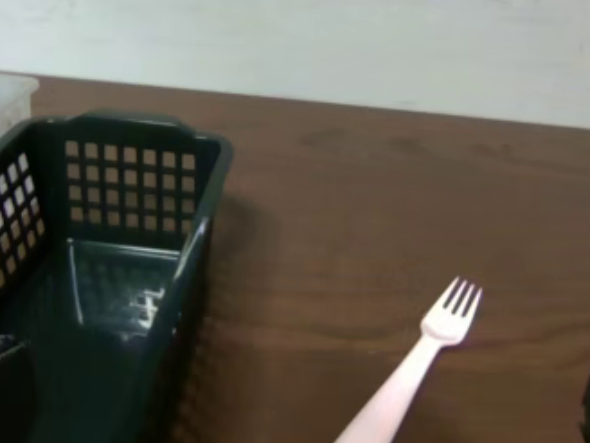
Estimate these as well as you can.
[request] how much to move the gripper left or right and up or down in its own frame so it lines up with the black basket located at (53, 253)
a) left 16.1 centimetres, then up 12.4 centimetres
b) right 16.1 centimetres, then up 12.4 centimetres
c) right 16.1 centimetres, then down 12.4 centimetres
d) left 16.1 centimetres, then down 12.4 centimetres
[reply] d
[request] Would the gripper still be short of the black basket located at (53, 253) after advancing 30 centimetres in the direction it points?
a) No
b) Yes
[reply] a
